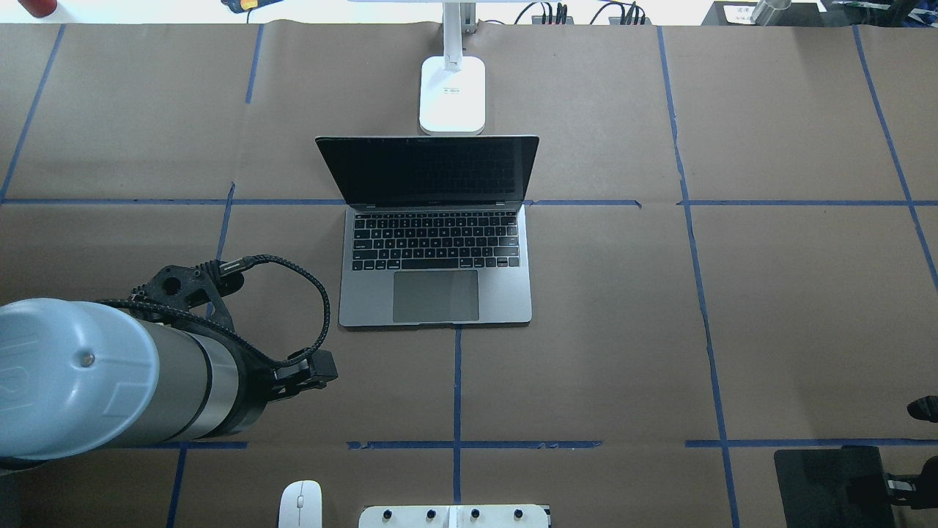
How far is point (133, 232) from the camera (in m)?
0.87
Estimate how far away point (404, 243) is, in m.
0.86
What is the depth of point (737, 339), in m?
0.82
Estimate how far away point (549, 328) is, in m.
0.82
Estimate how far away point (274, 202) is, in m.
0.89
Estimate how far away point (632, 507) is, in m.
0.73
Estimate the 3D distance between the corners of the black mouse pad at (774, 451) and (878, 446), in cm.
13.9
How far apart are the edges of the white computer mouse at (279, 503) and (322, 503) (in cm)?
5.9
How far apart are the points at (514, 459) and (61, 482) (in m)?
0.65
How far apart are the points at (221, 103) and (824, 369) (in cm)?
113.7
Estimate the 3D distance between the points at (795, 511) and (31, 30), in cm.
160.2
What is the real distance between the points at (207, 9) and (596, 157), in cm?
96.7
